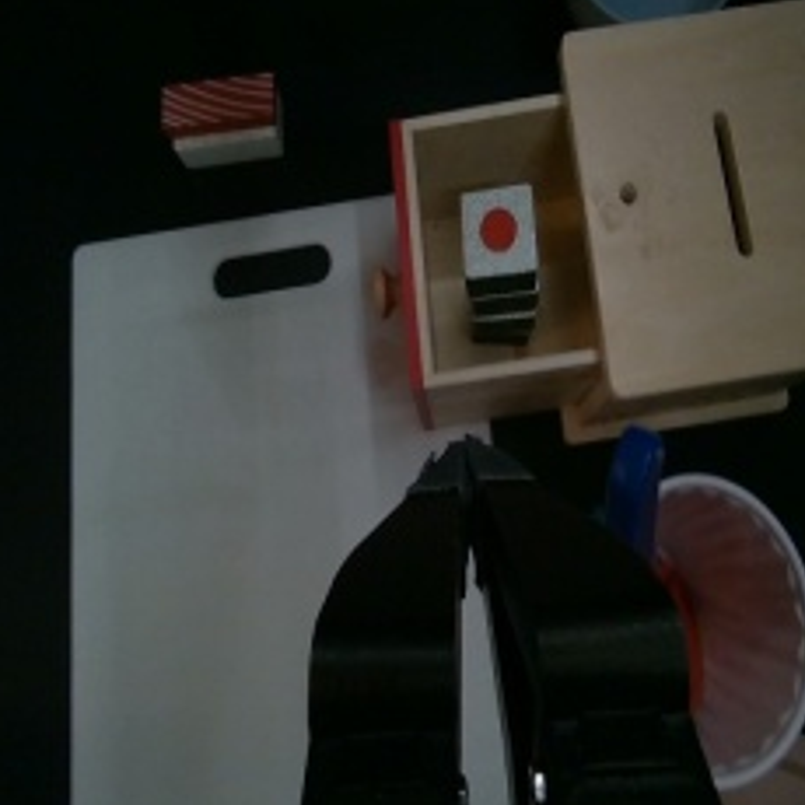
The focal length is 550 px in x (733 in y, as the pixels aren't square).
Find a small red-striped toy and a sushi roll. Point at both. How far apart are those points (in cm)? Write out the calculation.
Small red-striped toy: pixel (222, 110), depth ≈ 34.5 cm
Sushi roll: pixel (498, 257), depth ≈ 27.0 cm
Difference in the image plane ≈ 18.8 cm
Depth difference = 34.5 - 27.0 = 7.5 cm
Distance = √(difference in the image plane² + depth difference²) = √(18.8² + 7.5²) = 20.2 cm
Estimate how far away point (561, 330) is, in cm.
35.2
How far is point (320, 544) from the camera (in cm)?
33.7
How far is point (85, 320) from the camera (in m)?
0.349
